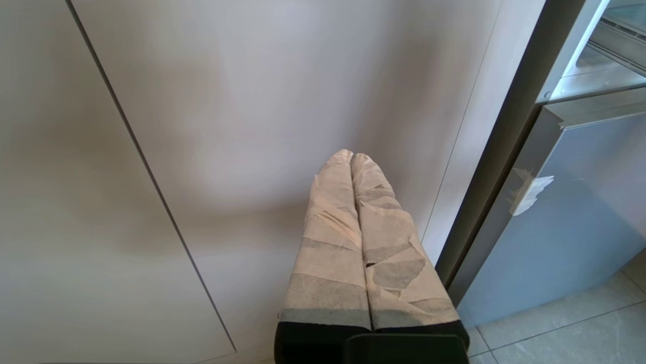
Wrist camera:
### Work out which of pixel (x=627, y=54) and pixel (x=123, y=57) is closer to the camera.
Pixel (x=123, y=57).

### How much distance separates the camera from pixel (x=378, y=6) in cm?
Approximately 35.1cm.

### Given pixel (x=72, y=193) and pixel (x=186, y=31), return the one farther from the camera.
Pixel (x=72, y=193).

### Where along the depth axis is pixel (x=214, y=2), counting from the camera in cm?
Approximately 30.2cm.

